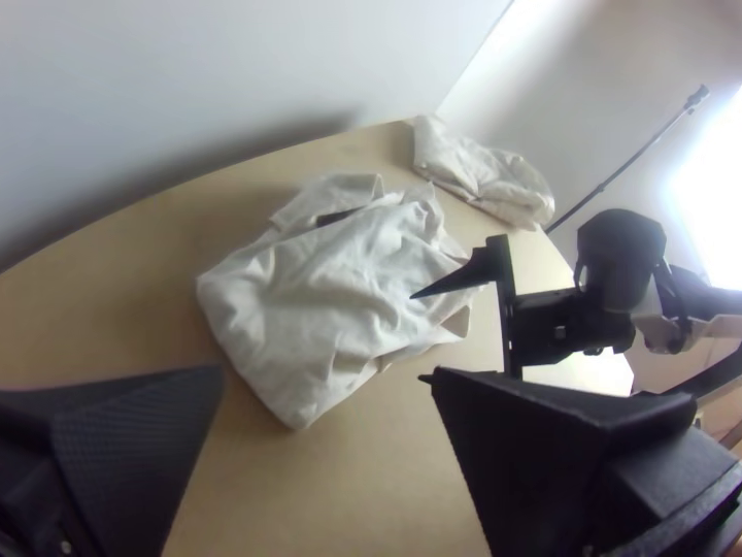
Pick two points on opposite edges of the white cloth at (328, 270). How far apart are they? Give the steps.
True size ≈ 20.7 cm
Edges: (290, 202), (384, 368)
Apparent size = √((384 − 290)² + (368 − 202)²) = 191 px
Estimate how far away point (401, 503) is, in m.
0.312
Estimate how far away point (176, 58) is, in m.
0.344
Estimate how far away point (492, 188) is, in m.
0.566
